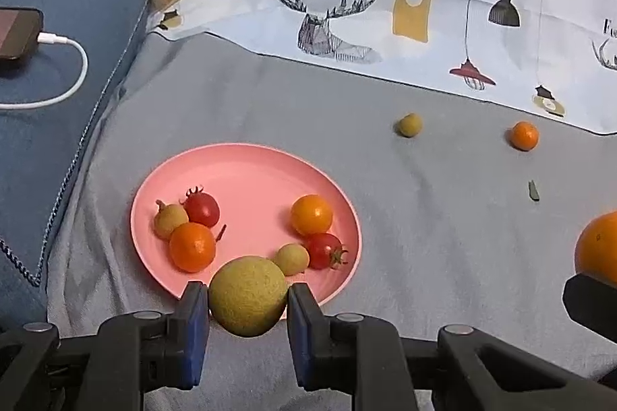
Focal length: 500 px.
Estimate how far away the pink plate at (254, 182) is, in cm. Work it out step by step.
True span ≈ 19.9 cm
Edges: (130, 215), (359, 228)
Apparent span = √((359 − 130)² + (228 − 215)²) = 229 px
Depth = focal length × true span / apparent span = 500 × 19.9 / 229 = 43.4 cm
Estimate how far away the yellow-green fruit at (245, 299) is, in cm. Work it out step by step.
True span ≈ 2.3 cm
Edges: (240, 335), (252, 256)
Apparent span = √((252 − 240)² + (335 − 256)²) = 80 px
Depth = focal length × true span / apparent span = 500 × 2.3 / 80 = 14.4 cm
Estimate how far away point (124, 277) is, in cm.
37.3
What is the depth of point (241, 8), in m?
0.75
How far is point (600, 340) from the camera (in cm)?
38.4
